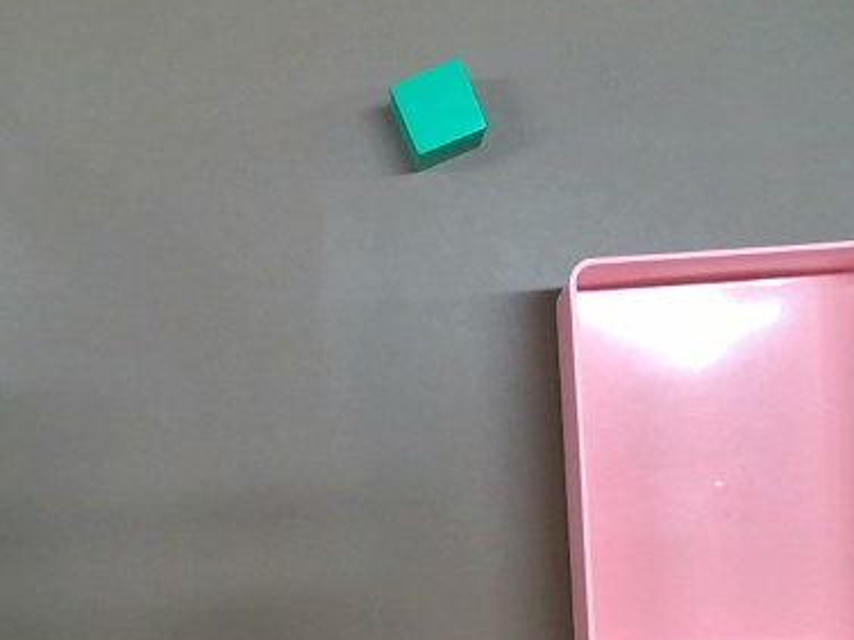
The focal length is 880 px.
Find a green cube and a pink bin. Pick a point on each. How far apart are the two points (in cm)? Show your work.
Green cube: pixel (437, 110), depth ≈ 57.5 cm
Pink bin: pixel (766, 398), depth ≈ 63.1 cm
Gap across the image ≈ 30.3 cm
Depth gap = 63.1 - 57.5 = 5.6 cm
Total distance = √(gap across the image² + depth gap²) = √(30.3² + 5.6²) = 30.8 cm
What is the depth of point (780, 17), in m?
0.606
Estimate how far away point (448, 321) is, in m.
0.629
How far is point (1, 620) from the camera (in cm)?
64.8
